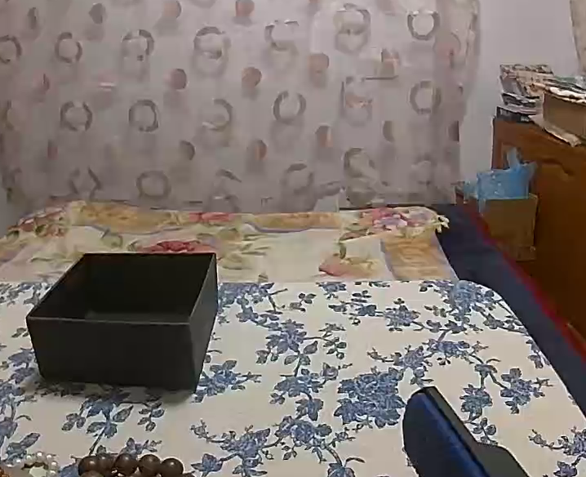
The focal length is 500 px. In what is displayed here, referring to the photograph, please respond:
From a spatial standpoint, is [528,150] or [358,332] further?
[528,150]

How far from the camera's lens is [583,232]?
1540 mm

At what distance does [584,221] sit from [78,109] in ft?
6.978

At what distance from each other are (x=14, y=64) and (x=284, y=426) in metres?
2.303

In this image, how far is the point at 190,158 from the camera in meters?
2.215

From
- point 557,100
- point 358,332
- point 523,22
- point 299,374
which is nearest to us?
point 299,374

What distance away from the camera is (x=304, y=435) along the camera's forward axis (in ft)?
1.004

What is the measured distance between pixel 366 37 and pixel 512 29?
74.2cm

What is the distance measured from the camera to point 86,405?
1.068 ft

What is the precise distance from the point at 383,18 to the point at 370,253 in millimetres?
1257

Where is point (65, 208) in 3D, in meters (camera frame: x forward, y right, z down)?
(1.487, -0.719, -0.099)

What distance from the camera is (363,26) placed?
6.758 ft

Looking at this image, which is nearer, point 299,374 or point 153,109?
point 299,374

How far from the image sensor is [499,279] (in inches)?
45.07

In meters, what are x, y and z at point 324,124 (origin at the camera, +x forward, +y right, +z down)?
(2.203, 0.148, -0.503)

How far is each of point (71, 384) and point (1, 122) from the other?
2.217m

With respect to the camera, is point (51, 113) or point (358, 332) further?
point (51, 113)

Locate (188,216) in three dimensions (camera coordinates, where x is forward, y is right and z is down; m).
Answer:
(1.577, -0.332, -0.072)

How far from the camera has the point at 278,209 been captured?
2.323 metres

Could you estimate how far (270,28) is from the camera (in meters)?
2.050

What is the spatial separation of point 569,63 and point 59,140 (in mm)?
2513

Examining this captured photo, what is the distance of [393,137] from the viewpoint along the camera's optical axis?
2224mm

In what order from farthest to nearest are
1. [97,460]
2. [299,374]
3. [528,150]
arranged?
[528,150]
[299,374]
[97,460]
